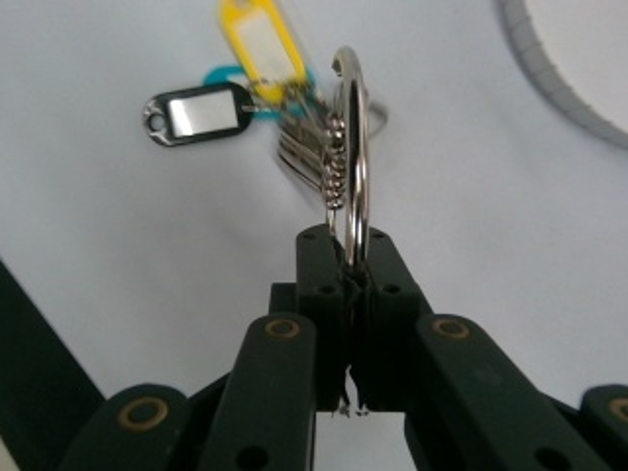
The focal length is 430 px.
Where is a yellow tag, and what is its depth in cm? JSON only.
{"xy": [256, 32], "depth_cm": 17.1}
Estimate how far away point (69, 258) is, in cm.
19.3
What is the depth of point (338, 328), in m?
0.08
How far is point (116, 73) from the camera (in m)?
0.18
